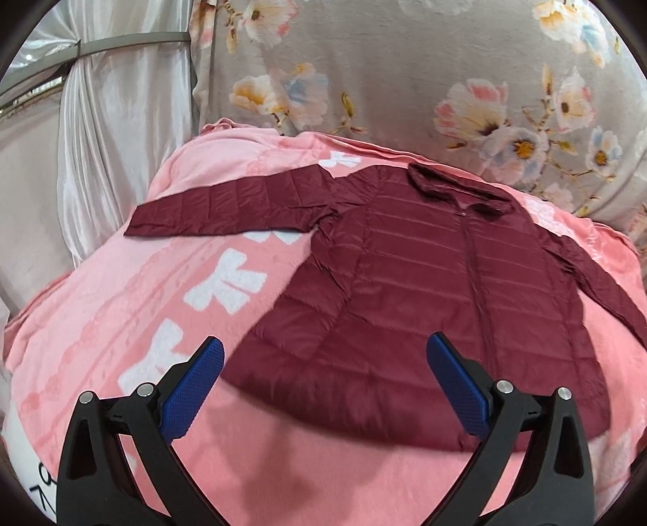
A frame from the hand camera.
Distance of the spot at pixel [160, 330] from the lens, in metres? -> About 0.244 m from the camera.
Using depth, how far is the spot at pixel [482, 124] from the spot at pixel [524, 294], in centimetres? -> About 40.9 cm.
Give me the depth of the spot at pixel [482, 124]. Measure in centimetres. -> I'd say 42.6 cm.
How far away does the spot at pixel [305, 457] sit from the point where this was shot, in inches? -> It's about 6.3 in away.
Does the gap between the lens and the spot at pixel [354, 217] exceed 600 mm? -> No
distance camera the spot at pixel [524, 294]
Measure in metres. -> It's about 0.272 m away.
